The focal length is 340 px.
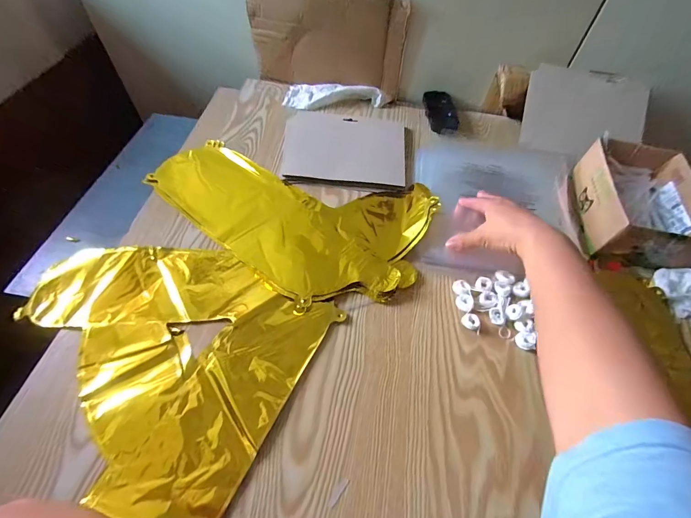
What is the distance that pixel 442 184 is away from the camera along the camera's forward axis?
0.549m

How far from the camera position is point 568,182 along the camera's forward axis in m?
0.574

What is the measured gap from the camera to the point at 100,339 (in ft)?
1.261

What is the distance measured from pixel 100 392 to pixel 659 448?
1.507 feet

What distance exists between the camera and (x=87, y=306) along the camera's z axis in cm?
40.7

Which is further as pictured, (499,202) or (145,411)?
(499,202)

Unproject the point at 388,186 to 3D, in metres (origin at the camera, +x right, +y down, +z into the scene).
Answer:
(0.068, -0.115, 0.544)

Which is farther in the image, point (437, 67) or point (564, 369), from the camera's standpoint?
point (437, 67)

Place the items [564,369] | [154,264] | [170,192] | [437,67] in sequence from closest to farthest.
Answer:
[564,369] < [154,264] < [170,192] < [437,67]

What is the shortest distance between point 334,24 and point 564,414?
0.671m

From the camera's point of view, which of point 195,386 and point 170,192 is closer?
point 195,386

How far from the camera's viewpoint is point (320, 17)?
1.994ft

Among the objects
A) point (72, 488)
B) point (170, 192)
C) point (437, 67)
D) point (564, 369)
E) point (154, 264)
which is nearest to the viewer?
point (564, 369)

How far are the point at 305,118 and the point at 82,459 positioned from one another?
579 millimetres

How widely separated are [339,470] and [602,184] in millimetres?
508

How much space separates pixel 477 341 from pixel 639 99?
1.734ft

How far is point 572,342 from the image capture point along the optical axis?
27.5 centimetres

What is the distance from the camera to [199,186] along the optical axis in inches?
20.90

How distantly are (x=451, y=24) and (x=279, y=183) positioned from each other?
463 millimetres

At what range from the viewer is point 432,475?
1.079 feet

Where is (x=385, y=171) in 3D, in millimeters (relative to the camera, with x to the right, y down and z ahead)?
(66, -143, 560)

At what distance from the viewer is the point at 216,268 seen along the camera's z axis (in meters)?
0.443

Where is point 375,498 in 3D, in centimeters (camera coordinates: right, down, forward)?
(2.7, 22.1, 31.6)
